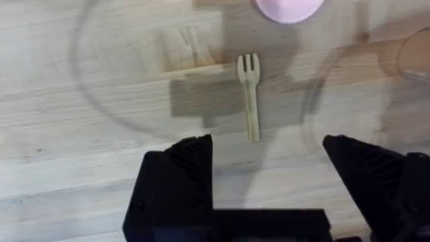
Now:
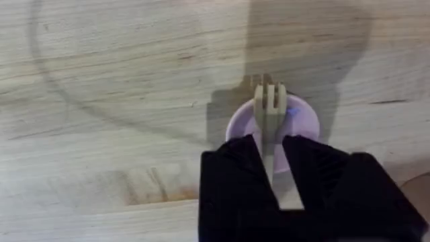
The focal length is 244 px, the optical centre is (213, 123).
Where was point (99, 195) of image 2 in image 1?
[136, 61]
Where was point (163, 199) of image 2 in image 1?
[195, 64]
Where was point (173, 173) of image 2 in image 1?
[204, 32]
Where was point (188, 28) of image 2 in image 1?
out of view
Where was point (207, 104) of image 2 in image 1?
out of view
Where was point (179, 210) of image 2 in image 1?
[208, 77]
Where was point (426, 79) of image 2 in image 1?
out of view
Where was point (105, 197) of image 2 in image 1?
[142, 63]
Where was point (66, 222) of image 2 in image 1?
[102, 96]
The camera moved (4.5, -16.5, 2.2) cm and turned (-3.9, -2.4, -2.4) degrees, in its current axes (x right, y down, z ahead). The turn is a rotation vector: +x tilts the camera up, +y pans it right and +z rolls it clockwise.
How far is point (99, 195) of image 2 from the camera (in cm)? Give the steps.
Match in image 1: (136, 61)
Lens distortion: small
Without the rotation = (136, 61) rotated by (3.9, 2.4, 2.4) degrees = (149, 41)
Shift in y = 41 - 195 = -154 px
Pixels from centre = 41 - 123 = -82 px
Depth = (focal length * move down - pixels from centre * move ahead) / shift = (244 * (-16.5) - (-82) * 2.2) / (-154) = (-4026 - (-180.4)) / (-154) = -3845.6 / (-154) = 25.0 cm
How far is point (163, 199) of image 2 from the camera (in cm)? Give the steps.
Match in image 1: (195, 64)
Lens distortion: small
Without the rotation = (195, 64) rotated by (3.9, 2.4, 2.4) degrees = (208, 46)
Shift in y = 46 - 199 = -153 px
Pixels from centre = 46 - 123 = -77 px
Depth = (focal length * move down - pixels from centre * move ahead) / shift = (244 * (-16.5) - (-77) * 2.2) / (-153) = (-4026 - (-169.4)) / (-153) = -3856.6 / (-153) = 25.2 cm
